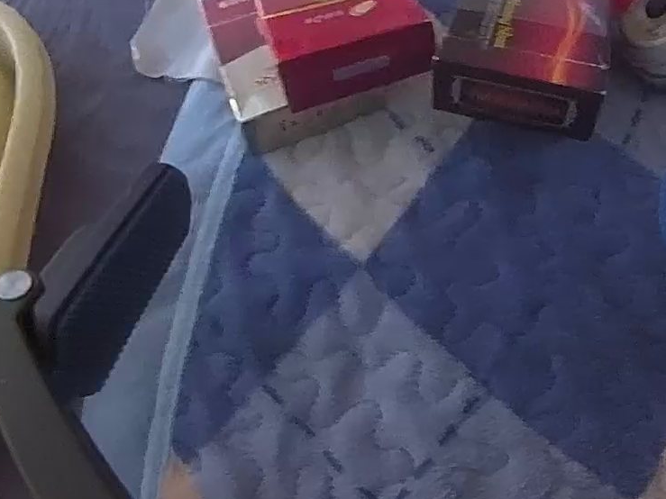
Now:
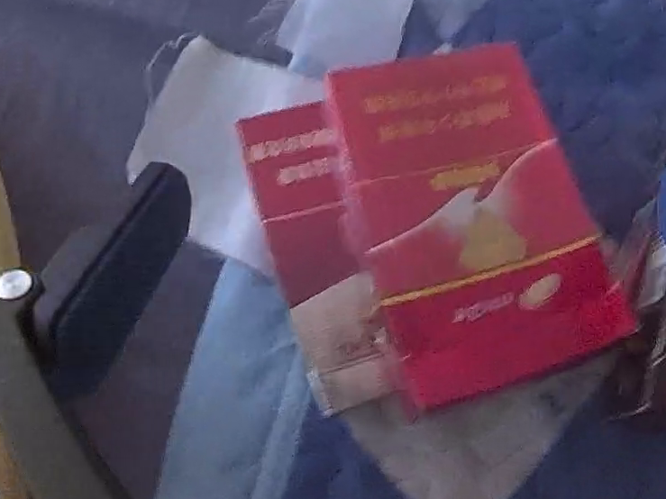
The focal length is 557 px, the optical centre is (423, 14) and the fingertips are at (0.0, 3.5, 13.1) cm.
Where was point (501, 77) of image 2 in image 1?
out of view
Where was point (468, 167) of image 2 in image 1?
out of view
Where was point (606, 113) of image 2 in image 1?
out of view
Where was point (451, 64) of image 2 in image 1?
out of view
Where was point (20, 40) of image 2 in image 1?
[55, 0]
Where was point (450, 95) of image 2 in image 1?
out of view
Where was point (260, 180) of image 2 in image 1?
[208, 8]
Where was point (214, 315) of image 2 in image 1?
[182, 114]
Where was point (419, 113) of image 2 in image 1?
out of view
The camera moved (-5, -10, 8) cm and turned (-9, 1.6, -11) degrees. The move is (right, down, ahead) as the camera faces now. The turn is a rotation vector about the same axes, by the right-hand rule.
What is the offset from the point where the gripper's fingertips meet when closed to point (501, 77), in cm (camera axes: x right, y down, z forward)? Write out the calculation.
Same point in image 1: out of view, so can't triangulate
Depth ≈ 14.7 cm
Right of the camera = (x − centre x) × depth ÷ focal length = (501 − 423) × 14.7 ÷ 557 = 2.1 cm
Down from the camera = (y − centre y) × depth ÷ focal length = (77 − 14) × 14.7 ÷ 557 = 1.7 cm
Offset = (right, down, depth) − fingertips = (2.1, 1.7, 14.7) − (0.0, 3.5, 13.1) = (2.1, -1.8, 1.6) cm
If I closed now, would that point be between the fingertips? no
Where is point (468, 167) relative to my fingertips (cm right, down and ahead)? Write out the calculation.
Same point in image 1: out of view, so can't triangulate
Depth ≈ 13.0 cm
Right of the camera = (x − centre x) × depth ÷ focal length = (468 − 423) × 13.0 ÷ 557 = 1.1 cm
Down from the camera = (y − centre y) × depth ÷ focal length = (167 − 14) × 13.0 ÷ 557 = 3.6 cm
Offset = (right, down, depth) − fingertips = (1.1, 3.6, 13.0) − (0.0, 3.5, 13.1) = (1.1, 0.1, -0.1) cm
If I closed now, would that point be between the fingertips? yes
